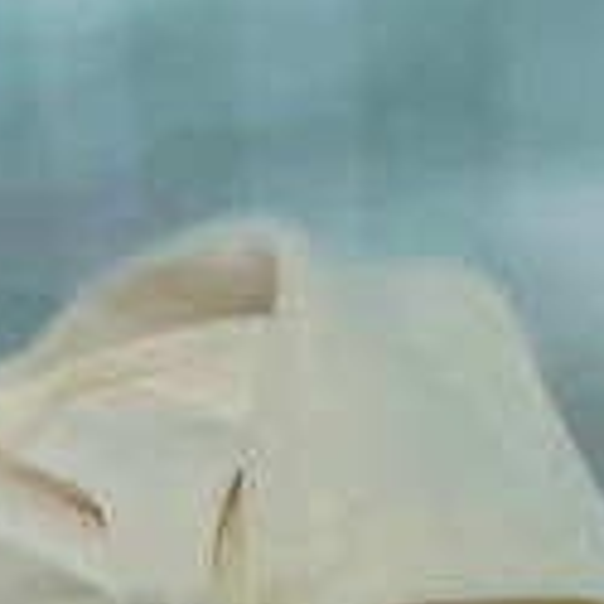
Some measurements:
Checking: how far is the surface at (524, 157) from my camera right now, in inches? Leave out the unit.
9.9
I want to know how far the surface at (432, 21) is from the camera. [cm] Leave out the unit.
25.3
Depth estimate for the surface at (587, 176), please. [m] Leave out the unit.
0.245
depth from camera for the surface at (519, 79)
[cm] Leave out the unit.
24.6
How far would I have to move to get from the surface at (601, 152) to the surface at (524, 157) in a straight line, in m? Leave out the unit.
0.018
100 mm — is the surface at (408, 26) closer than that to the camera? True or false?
False.
